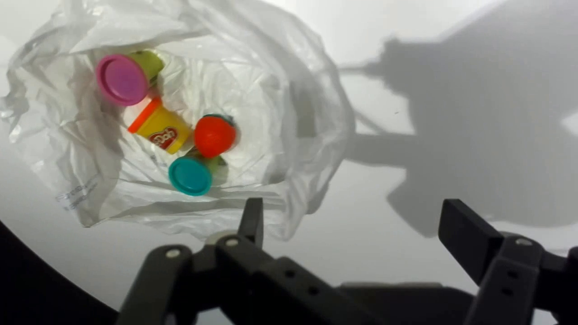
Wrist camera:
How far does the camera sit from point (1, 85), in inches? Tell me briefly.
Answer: Point (1, 85) sits 16.4 inches from the camera.
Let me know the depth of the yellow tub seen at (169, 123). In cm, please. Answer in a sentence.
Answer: Relative to the camera, the yellow tub seen at (169, 123) sits at a depth of 37.1 centimetres.
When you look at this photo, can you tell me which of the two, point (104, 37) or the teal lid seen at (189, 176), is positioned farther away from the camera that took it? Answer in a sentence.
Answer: Checking point (104, 37) against the teal lid seen at (189, 176), the farther from the camera turns out to be the teal lid seen at (189, 176).
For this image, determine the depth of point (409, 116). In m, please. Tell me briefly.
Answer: Point (409, 116) lies at roughly 0.360 metres from the camera.
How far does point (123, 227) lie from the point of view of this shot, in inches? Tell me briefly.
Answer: Point (123, 227) sits 20.4 inches from the camera.
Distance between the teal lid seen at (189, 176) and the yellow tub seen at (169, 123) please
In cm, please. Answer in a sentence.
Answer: In the real scene, the teal lid seen at (189, 176) and the yellow tub seen at (169, 123) are separated by 6.4 centimetres, point to point.
